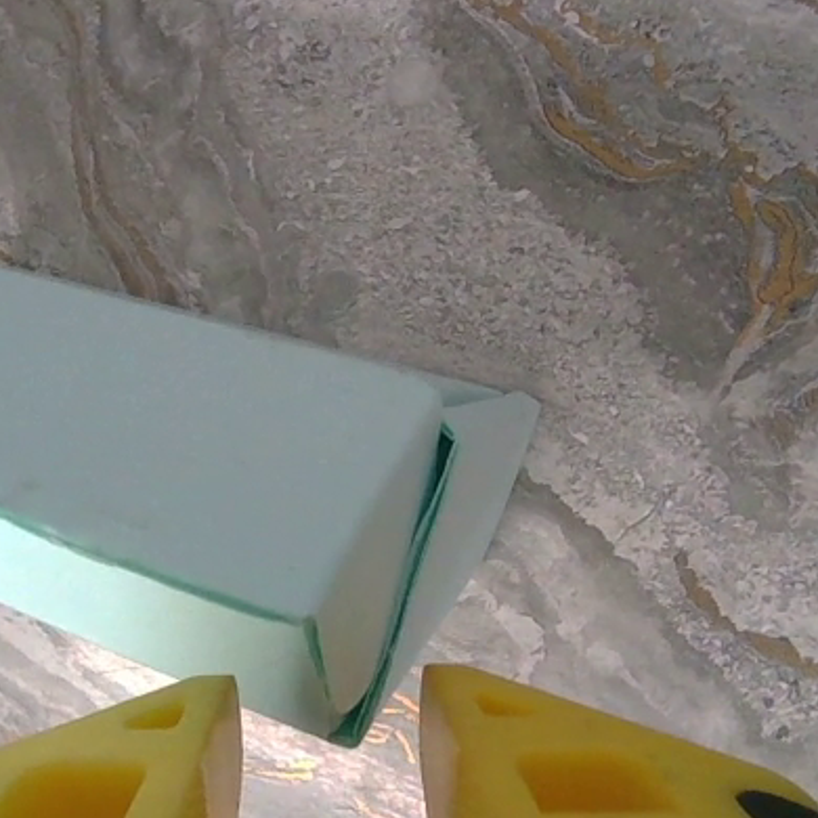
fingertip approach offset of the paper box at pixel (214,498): 15 mm
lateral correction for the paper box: left 14 mm
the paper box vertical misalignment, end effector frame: up 19 mm
